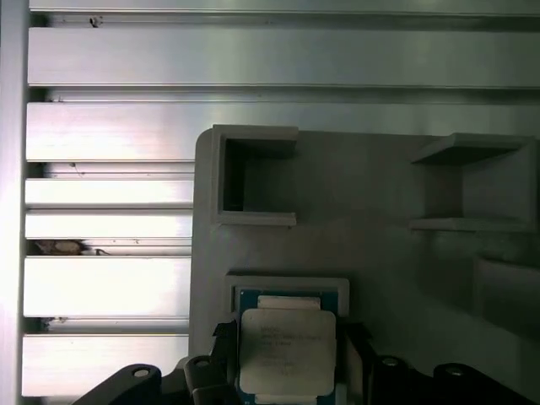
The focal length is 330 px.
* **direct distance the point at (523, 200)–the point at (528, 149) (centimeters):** 2.0
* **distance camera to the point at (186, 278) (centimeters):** 17.0
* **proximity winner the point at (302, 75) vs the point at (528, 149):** point at (528, 149)
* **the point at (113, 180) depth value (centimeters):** 17.2
